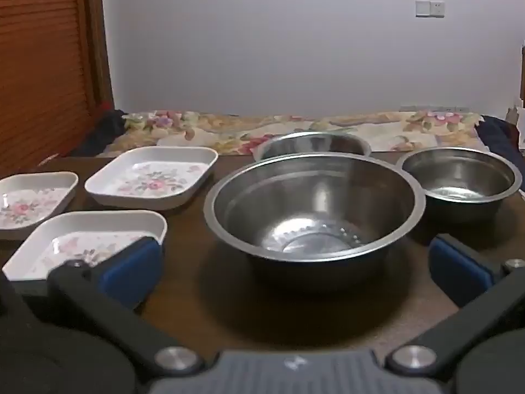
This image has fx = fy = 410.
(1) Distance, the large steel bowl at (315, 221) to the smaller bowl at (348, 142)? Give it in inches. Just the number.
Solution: 5.4
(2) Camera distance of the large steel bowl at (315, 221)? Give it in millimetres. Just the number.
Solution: 362
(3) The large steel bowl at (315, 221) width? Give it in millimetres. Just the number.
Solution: 141
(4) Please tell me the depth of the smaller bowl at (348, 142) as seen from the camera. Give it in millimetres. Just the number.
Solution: 470
